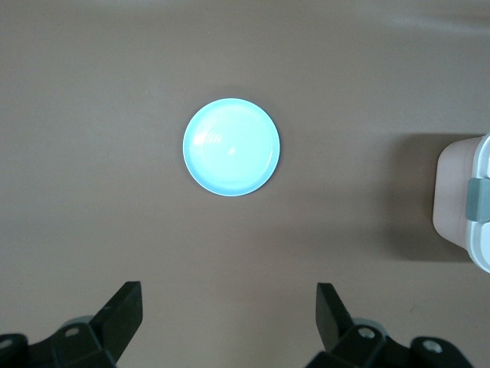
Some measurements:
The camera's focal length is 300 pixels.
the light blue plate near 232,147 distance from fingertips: 0.439 m
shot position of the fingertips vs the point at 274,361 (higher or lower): higher
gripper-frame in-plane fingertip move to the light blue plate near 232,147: left by 0.020 m, then up by 0.102 m
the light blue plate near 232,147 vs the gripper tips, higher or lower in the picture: higher
